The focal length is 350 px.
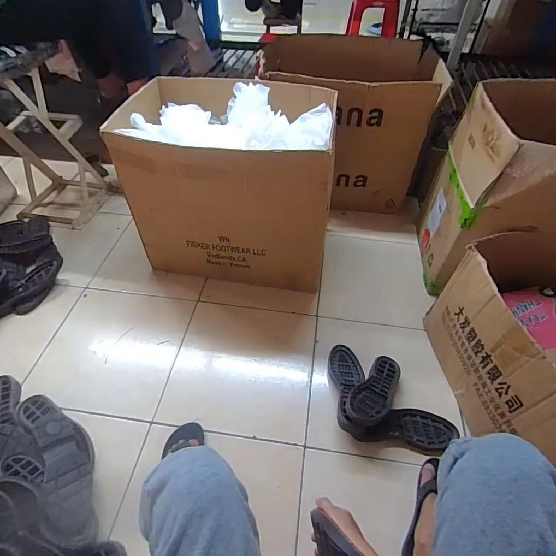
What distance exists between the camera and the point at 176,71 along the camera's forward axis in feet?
7.49

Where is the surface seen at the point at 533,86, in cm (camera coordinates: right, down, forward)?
(97.3, -73.0, 131.4)

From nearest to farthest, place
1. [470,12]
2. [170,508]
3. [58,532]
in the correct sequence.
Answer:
[170,508] < [58,532] < [470,12]

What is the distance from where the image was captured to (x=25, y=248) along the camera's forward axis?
1.31 m

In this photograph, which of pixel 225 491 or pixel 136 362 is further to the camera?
pixel 136 362

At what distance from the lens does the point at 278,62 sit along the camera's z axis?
1.60 m

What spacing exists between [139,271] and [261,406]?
2.248 ft

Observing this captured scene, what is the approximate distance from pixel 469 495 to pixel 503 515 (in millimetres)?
38

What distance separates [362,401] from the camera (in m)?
0.85

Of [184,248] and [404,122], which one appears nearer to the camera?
[184,248]

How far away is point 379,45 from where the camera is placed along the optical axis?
1.51 m

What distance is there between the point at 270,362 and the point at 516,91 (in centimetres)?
142.1

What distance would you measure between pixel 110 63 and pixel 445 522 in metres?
2.01

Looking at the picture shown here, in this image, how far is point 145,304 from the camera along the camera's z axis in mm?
1164

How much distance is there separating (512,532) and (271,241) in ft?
2.65

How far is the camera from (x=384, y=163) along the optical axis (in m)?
1.38

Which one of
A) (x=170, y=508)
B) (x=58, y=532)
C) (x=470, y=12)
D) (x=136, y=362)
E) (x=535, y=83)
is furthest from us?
(x=535, y=83)

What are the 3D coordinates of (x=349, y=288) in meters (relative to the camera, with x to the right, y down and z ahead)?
(0.288, 0.041, 1.397)

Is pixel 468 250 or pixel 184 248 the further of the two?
pixel 184 248

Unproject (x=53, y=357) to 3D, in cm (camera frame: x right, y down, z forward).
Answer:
(-67.5, 23.9, 103.7)

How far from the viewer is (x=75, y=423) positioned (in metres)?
0.86

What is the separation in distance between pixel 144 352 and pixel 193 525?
2.414ft

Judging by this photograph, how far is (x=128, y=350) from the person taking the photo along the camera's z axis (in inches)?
41.32
